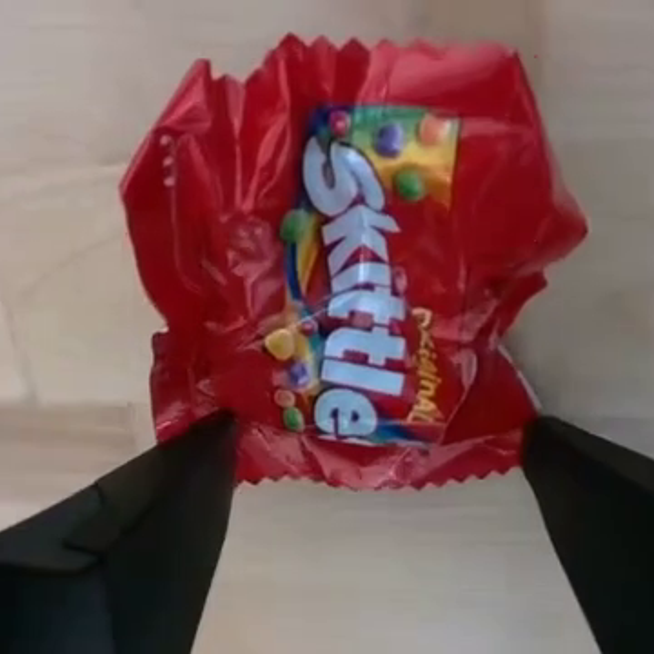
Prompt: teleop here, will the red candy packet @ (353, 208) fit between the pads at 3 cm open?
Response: No.

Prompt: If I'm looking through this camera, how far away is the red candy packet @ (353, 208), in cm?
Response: 7 cm.

